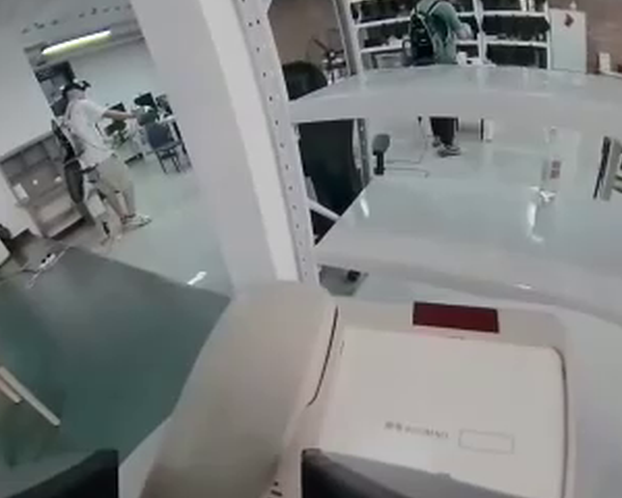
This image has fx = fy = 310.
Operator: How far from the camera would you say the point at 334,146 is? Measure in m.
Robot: 1.39
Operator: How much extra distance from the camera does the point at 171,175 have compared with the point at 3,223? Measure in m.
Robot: 1.96
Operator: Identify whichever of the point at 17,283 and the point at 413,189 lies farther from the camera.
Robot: point at 17,283
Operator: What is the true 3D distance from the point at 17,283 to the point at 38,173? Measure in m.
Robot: 1.87
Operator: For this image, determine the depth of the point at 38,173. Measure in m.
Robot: 2.93
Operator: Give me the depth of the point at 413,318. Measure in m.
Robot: 0.15
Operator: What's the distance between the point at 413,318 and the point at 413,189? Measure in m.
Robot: 1.16
